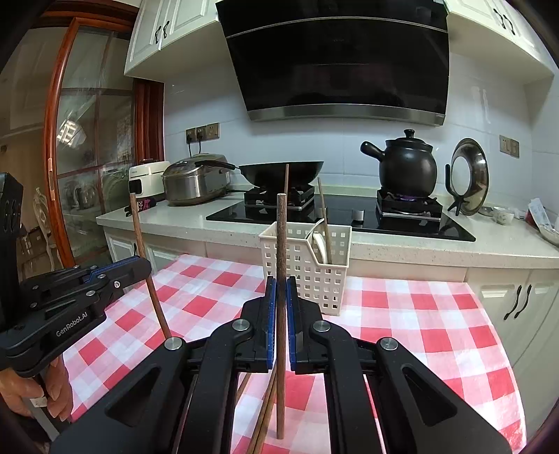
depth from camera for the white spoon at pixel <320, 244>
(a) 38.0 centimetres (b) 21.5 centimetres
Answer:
a
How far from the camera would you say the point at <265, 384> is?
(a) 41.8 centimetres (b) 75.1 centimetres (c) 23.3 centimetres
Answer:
c
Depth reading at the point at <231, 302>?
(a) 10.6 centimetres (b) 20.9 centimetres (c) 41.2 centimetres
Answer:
c
